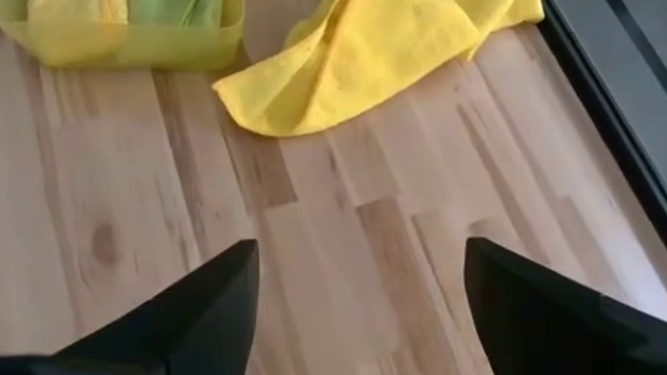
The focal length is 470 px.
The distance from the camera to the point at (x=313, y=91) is 406 mm.
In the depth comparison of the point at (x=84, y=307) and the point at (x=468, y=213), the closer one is the point at (x=84, y=307).
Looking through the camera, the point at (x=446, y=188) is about 429 mm away.
